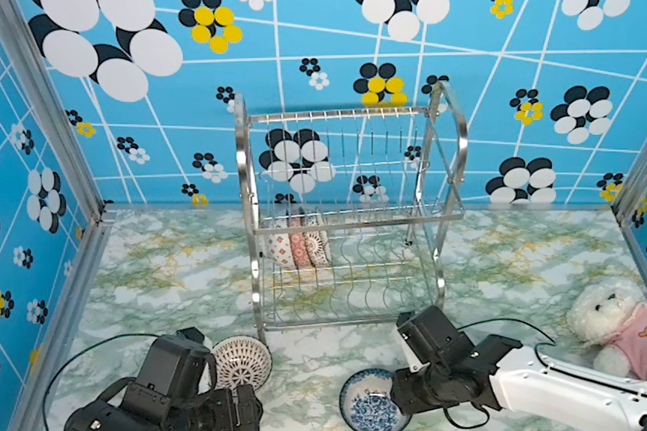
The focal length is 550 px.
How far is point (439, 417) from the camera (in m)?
0.924
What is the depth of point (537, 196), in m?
1.247
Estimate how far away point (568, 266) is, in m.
1.125
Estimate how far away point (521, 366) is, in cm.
61.2
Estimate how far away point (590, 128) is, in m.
1.109
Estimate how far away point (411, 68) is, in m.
1.018
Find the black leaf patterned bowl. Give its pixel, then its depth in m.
(302, 258), 1.002 m
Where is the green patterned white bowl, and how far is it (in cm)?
(279, 243), 98.8 cm
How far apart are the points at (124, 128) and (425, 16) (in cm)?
61.9
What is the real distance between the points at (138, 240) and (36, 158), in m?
0.249
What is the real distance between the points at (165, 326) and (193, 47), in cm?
51.1
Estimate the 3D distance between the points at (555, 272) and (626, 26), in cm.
46.1
